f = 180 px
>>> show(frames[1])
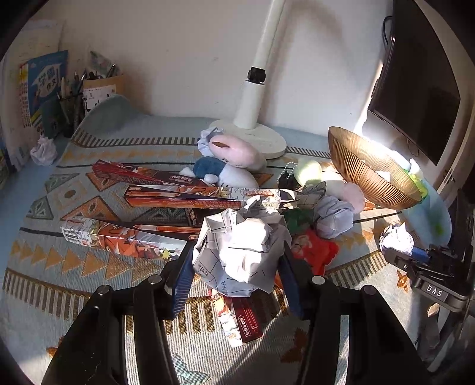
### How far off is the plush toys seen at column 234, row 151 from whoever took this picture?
The camera sees the plush toys seen at column 234, row 151 at a depth of 17.1 centimeters.

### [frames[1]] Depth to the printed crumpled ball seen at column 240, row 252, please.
Along the camera's viewing axis, the printed crumpled ball seen at column 240, row 252 is 9.1 centimeters out.

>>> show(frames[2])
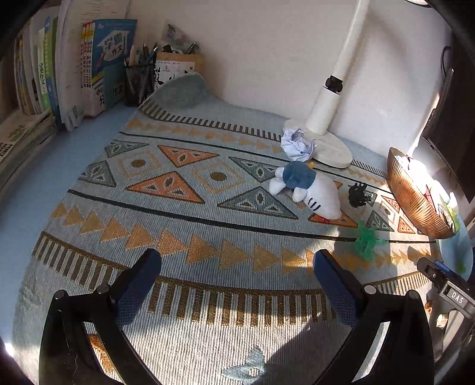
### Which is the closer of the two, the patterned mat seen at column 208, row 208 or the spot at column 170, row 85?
Between the patterned mat seen at column 208, row 208 and the spot at column 170, row 85, the one closer to the camera is the patterned mat seen at column 208, row 208.

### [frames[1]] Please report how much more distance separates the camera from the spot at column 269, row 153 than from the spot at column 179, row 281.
Relative to the spot at column 179, row 281, the spot at column 269, row 153 is further back by 22.1 centimeters.

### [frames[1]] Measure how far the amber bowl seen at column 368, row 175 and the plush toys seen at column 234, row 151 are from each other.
Measured in 3D, the distance from the amber bowl seen at column 368, row 175 to the plush toys seen at column 234, row 151 is 22.0 centimeters.

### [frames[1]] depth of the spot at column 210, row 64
Measured from the camera, the spot at column 210, row 64 is 31.1 centimeters away.

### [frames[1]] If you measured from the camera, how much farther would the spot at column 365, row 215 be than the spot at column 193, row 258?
The extra depth of the spot at column 365, row 215 over the spot at column 193, row 258 is 15.9 centimeters.

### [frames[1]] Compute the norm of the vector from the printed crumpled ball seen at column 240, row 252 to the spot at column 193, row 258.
The 3D distance between the printed crumpled ball seen at column 240, row 252 and the spot at column 193, row 258 comes to 2.8 centimeters.

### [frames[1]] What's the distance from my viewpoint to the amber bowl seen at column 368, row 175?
The amber bowl seen at column 368, row 175 sits 23.1 centimeters from the camera.

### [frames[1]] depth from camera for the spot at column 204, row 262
The spot at column 204, row 262 is at a depth of 9.9 centimeters.

